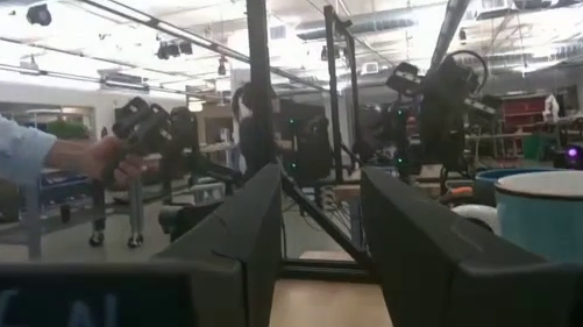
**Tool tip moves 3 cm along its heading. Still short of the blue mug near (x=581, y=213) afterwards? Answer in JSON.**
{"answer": true}

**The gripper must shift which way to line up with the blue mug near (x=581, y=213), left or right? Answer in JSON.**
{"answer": "right"}

